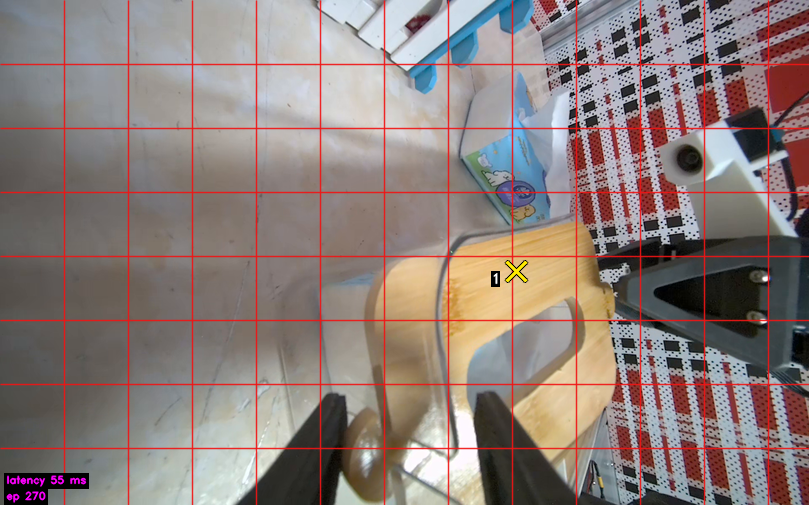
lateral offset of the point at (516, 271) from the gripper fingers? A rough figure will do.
right 5 cm
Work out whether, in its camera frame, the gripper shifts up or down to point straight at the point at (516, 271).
up
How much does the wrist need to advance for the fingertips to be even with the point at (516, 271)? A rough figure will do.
approx. 5 cm
